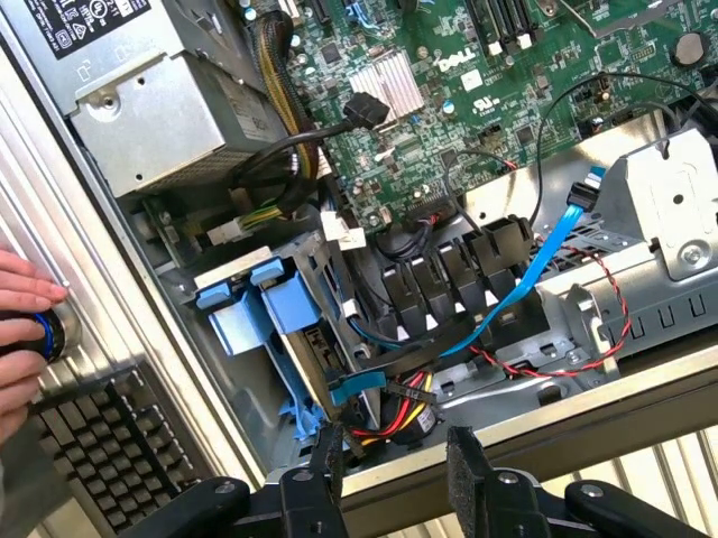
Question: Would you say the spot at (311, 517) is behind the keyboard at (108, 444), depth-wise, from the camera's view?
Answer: nope

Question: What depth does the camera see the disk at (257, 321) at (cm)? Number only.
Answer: 23.9

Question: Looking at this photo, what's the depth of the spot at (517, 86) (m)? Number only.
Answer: 0.328

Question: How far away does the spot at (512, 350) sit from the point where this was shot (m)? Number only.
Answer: 0.295

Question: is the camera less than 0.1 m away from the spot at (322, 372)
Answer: nope

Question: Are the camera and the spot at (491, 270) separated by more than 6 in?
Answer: yep

